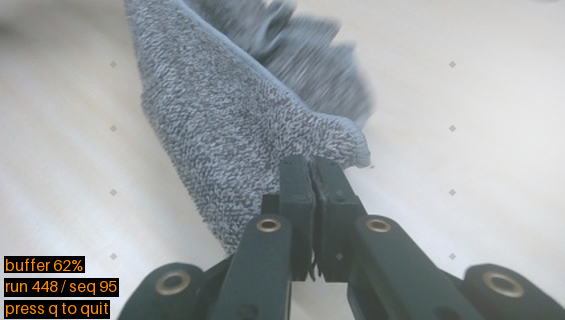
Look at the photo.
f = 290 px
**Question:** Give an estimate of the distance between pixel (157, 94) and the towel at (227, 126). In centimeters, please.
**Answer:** about 4.6 centimeters

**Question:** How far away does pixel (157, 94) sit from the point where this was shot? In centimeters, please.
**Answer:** about 15.4 centimeters

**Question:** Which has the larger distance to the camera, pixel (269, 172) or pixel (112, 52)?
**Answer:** pixel (112, 52)

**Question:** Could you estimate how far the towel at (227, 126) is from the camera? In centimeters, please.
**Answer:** about 14.1 centimeters

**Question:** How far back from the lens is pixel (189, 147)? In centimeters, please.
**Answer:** about 13.4 centimeters

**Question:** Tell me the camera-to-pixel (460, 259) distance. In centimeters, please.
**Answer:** about 16.0 centimeters

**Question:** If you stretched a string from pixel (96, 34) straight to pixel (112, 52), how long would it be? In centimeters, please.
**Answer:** about 2.9 centimeters

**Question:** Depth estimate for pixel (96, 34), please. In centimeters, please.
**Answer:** about 23.6 centimeters

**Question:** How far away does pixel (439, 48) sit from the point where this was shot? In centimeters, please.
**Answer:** about 24.6 centimeters

